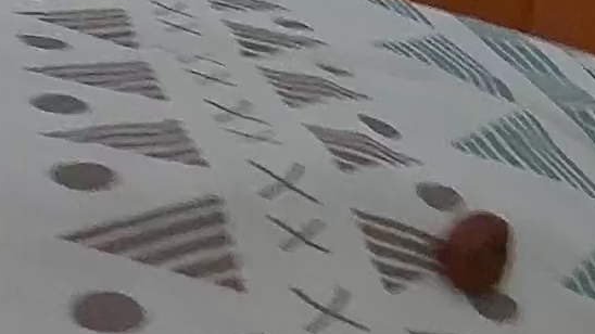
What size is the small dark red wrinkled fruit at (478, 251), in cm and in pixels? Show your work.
True size ~ 2.6 cm
Edge pixels: (453, 284), (503, 219)
Size in pixels = sqrt((503 - 453)**2 + (284 - 219)**2) = 82 px
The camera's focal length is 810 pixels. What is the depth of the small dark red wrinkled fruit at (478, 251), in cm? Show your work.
Depth = focal length * true size / size in pixels = 810 * 2.6 / 82 = 25.7 cm
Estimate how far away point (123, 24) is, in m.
0.33
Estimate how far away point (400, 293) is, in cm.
23.5
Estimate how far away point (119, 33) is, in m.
0.32
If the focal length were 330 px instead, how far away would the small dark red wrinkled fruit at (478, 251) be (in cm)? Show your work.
Depth = focal length * true size / size in pixels = 330 * 2.6 / 82 = 10.5 cm
